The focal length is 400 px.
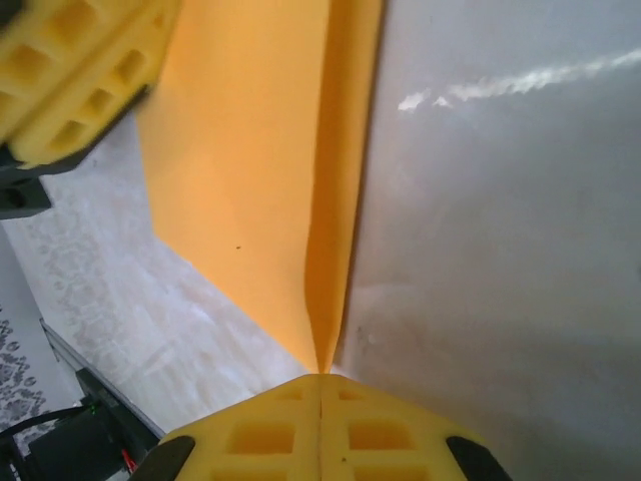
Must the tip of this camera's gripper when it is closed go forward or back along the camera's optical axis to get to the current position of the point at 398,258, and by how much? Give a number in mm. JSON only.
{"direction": "back", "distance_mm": 18}

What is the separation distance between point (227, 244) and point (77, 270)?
8.35 inches

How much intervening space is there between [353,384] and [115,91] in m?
0.089

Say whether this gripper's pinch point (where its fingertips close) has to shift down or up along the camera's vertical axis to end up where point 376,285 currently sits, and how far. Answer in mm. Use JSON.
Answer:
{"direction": "up", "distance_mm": 27}

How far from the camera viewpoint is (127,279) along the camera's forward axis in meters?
0.197

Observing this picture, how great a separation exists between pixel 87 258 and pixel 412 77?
0.241 meters

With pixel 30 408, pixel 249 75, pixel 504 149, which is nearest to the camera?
pixel 504 149

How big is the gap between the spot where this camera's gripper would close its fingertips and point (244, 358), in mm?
50

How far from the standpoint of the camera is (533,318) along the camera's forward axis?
61 millimetres

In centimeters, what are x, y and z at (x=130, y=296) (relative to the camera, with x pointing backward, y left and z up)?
(-20.4, 9.9, -2.7)

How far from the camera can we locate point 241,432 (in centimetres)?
6.9

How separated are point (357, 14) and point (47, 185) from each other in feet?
0.859

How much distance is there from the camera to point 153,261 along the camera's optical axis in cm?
16.5

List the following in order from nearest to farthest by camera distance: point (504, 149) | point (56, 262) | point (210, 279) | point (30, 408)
1. point (504, 149)
2. point (210, 279)
3. point (56, 262)
4. point (30, 408)

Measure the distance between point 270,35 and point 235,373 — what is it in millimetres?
113

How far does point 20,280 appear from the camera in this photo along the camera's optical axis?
0.531 metres

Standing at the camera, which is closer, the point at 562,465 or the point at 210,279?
the point at 562,465

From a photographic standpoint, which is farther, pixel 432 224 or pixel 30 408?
pixel 30 408

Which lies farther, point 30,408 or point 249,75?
point 30,408

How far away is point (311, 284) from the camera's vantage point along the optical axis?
0.305ft

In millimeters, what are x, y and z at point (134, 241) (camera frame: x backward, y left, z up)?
(-172, 82, 2)

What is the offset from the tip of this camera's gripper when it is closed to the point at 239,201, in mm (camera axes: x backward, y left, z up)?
(-11, 22, 47)

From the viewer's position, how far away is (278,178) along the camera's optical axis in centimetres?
9.0

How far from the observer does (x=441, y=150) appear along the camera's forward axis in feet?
0.205

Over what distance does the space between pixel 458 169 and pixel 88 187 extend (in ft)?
0.623

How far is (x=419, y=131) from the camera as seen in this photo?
2.52 inches

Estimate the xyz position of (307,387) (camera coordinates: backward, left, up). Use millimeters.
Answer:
(-82, 3, -30)
